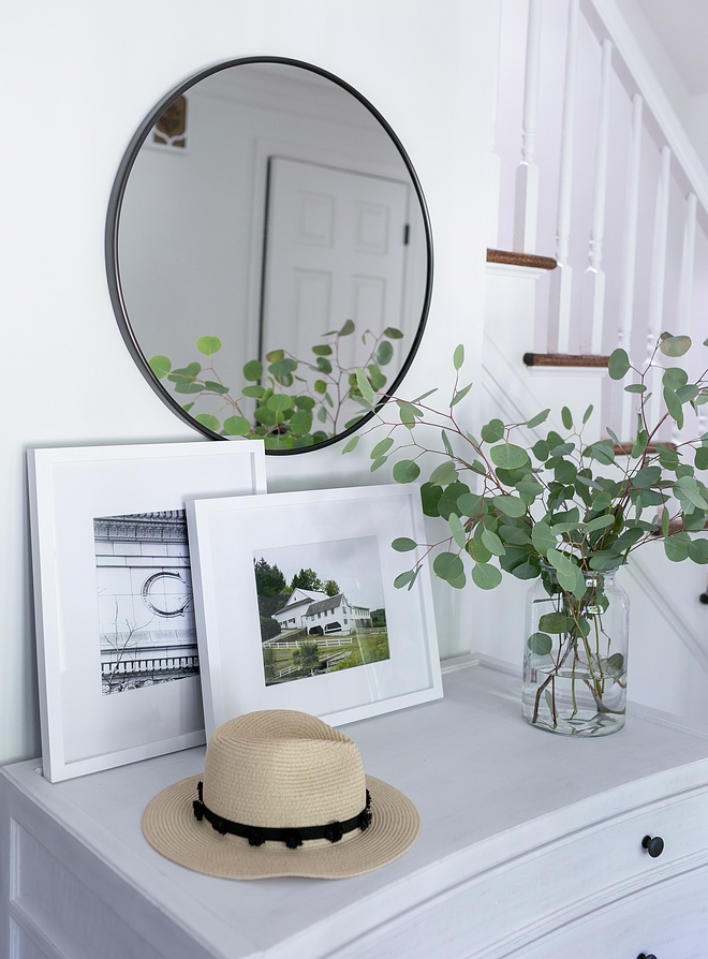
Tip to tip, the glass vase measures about 26 cm.
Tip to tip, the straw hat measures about 34 cm.
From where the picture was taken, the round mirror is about 206 cm away.
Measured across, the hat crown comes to 15 cm.
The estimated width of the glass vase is 16 cm.
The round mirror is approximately 64 cm in width.
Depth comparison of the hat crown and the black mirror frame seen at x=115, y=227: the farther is the black mirror frame.
